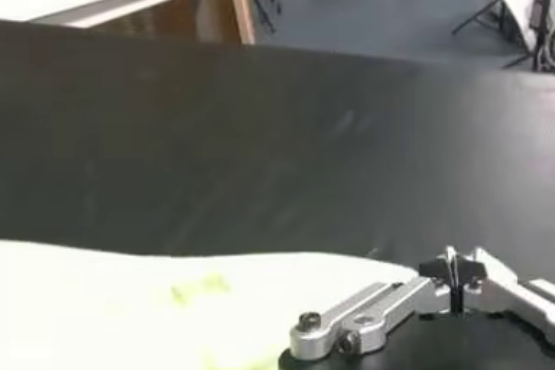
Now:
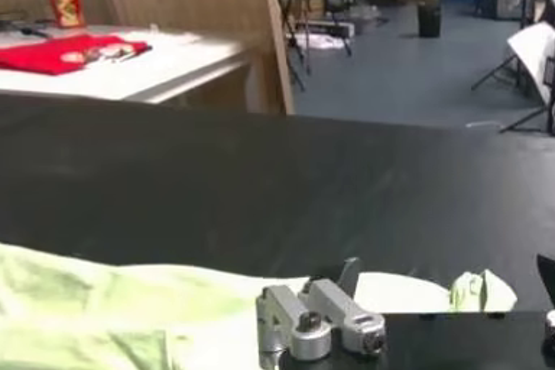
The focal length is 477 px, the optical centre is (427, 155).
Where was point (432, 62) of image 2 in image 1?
[412, 5]
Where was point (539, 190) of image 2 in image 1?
[542, 138]
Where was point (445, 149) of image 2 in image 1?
[422, 86]
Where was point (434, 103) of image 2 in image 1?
[412, 47]
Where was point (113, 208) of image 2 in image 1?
out of view
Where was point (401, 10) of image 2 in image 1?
out of view
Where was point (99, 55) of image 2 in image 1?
out of view
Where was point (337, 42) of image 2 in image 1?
out of view
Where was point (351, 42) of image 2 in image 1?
out of view
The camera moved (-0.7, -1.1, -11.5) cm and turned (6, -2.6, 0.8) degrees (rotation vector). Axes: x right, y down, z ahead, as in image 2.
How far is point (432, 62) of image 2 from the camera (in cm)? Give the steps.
In image 1: (412, 5)
Lens distortion: small
With the camera's turn undone = (412, 5) rotated by (-6, 2.6, -0.8) degrees = (432, 58)
Parallax in y = 58 - 62 = -4 px, too small to triangulate
Depth ≈ 411.1 cm
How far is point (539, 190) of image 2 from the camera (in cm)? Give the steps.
In image 1: (542, 138)
Lens distortion: small
With the camera's turn undone = (542, 138) rotated by (-6, 2.6, -0.8) degrees = (565, 186)
Parallax in x = 565 - 539 = 26 px
Pixels from centre = 565 - 427 = 138 px
Depth = (focal length * move right - pixels from centre * move ahead) / parallax = (477 * (-0.7) - 138 * (-11.5)) / 26 = (-333.9 - (-1587)) / 26 = 1253.1 / 26 = 48.2 cm
